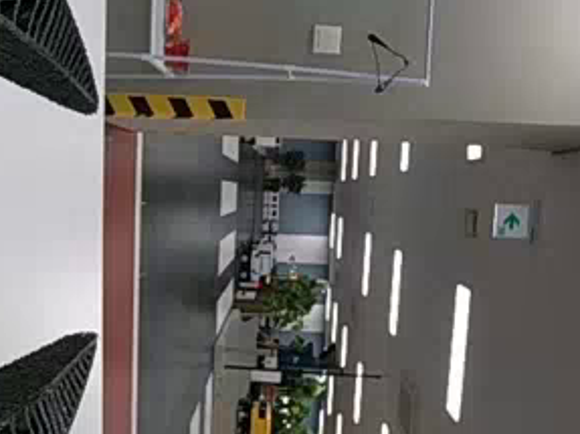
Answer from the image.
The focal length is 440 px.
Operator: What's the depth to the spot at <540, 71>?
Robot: 2.00 m.
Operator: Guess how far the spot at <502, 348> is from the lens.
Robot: 3.31 m.
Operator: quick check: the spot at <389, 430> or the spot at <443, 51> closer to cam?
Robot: The spot at <443, 51>.
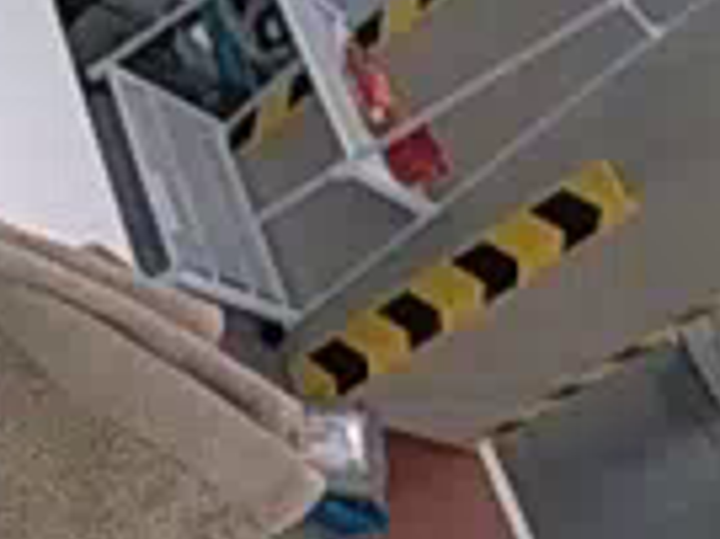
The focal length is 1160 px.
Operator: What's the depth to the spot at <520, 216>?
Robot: 2.23 m.
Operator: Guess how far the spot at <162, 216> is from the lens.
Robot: 2.22 m.
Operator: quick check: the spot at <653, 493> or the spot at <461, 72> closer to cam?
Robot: The spot at <461, 72>.
